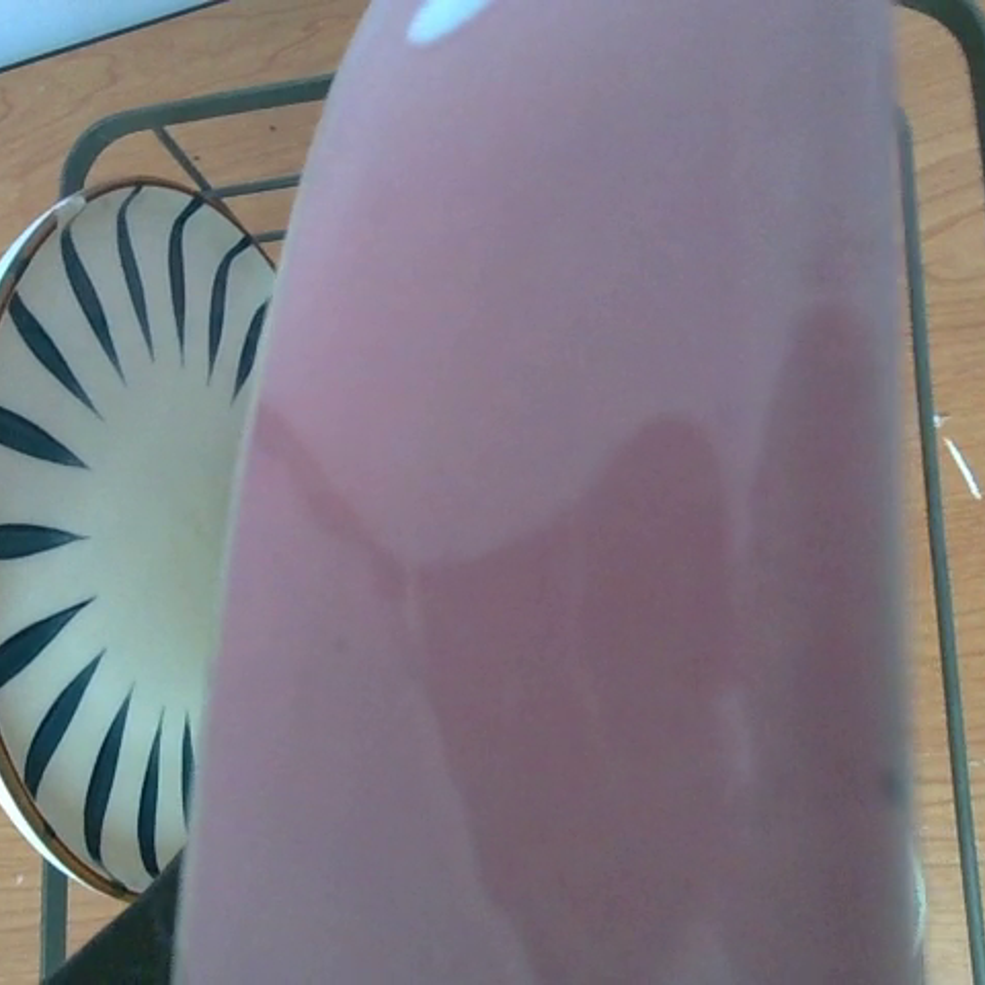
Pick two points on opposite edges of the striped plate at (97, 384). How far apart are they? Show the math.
True span ≈ 15.6 cm
Opposite edges: (27, 837), (131, 180)
Span in the image = √((131 − 27)² + (837 − 180)²) = 665 px
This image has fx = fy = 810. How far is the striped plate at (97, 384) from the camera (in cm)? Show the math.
Distance from the camera = focal length × true span / span in the image = 810 × 15.6 / 665 = 19.0 cm
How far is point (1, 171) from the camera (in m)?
0.401
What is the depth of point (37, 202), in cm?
39.4
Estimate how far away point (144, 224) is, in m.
0.210
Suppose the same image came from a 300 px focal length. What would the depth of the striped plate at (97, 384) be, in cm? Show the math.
Distance from the camera = focal length × true span / span in the image = 300 × 15.6 / 665 = 7.0 cm
